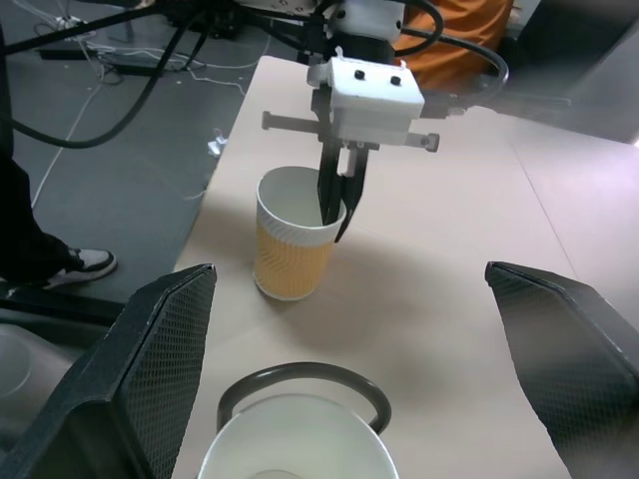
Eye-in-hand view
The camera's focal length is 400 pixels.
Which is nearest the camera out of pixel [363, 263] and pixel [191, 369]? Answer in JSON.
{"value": "pixel [191, 369]"}
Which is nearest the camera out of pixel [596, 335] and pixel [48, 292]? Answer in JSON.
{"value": "pixel [596, 335]"}
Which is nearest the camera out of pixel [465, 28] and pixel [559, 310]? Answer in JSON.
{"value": "pixel [559, 310]"}
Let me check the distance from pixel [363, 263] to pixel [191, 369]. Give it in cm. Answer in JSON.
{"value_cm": 26.8}
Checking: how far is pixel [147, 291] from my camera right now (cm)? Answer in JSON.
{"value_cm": 7.8}
